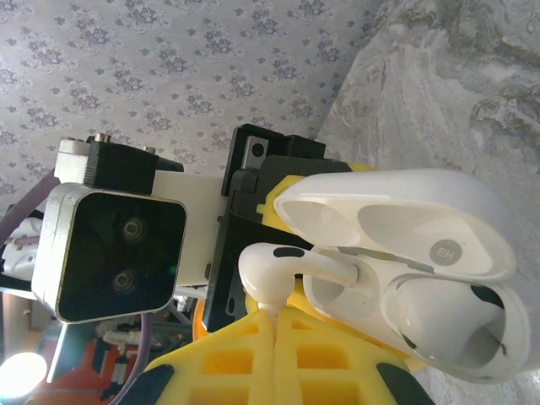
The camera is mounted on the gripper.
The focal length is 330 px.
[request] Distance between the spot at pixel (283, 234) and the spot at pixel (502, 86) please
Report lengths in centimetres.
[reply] About 28.9 centimetres
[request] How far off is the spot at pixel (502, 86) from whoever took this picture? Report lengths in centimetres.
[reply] About 30.0 centimetres
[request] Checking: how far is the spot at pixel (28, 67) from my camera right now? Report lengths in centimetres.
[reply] About 54.3 centimetres
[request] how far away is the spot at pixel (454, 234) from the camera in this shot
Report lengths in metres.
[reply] About 0.067 metres
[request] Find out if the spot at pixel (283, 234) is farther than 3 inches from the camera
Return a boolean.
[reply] True
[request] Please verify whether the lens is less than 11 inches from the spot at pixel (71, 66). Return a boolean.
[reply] False
